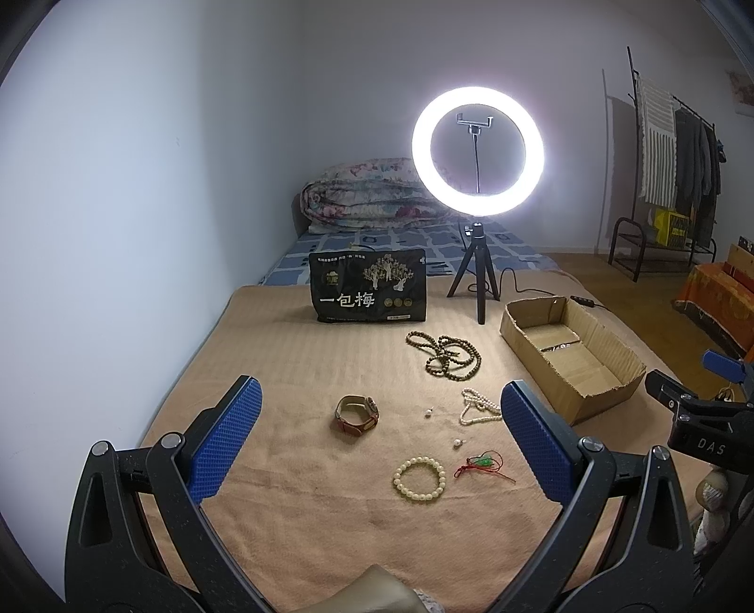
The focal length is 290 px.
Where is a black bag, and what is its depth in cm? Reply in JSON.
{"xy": [354, 286], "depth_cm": 57.5}
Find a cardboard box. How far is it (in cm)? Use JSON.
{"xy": [582, 367], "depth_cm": 40.0}
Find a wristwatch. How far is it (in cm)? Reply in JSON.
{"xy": [365, 403], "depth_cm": 38.0}
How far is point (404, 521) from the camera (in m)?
0.237
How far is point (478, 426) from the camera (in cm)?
34.3
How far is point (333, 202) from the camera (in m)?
1.238
